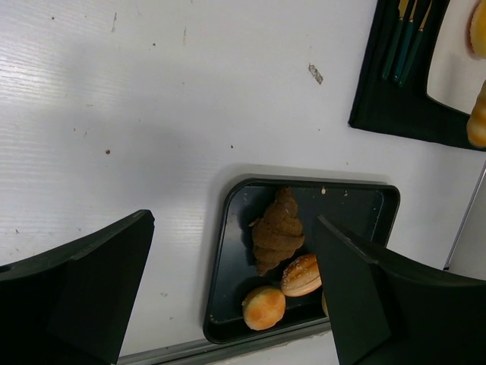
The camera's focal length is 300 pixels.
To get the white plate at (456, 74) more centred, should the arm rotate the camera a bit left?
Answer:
No
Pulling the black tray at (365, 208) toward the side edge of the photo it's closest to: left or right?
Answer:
Right
